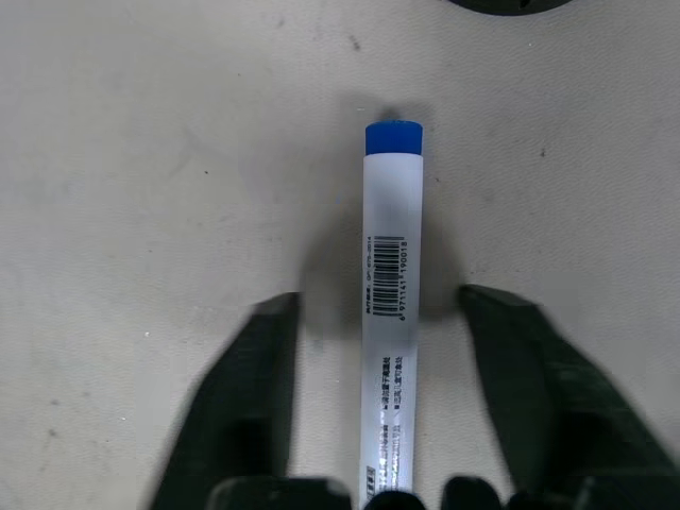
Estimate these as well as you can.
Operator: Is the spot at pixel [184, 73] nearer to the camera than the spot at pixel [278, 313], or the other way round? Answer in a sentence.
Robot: When the spot at pixel [278, 313] and the spot at pixel [184, 73] are compared by distance to the camera, the closer is the spot at pixel [278, 313].
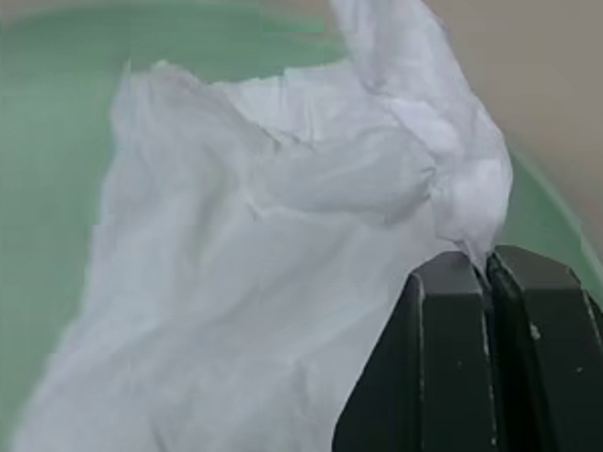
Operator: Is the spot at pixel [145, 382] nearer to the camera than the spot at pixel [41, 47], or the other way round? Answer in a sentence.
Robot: When the spot at pixel [41, 47] and the spot at pixel [145, 382] are compared by distance to the camera, the closer is the spot at pixel [145, 382].
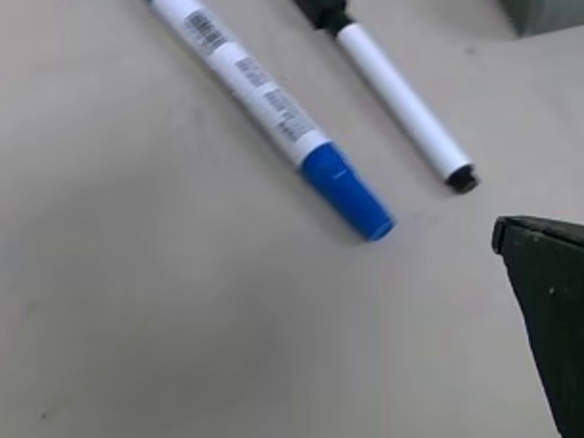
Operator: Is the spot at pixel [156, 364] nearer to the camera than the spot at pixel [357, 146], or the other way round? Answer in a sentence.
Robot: When the spot at pixel [357, 146] and the spot at pixel [156, 364] are compared by distance to the camera, the closer is the spot at pixel [156, 364].
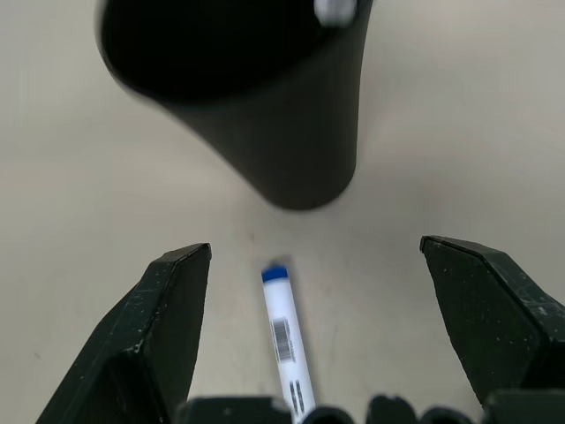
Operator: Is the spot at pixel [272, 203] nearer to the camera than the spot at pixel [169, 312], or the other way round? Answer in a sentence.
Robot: When the spot at pixel [169, 312] and the spot at pixel [272, 203] are compared by distance to the camera, the closer is the spot at pixel [169, 312].
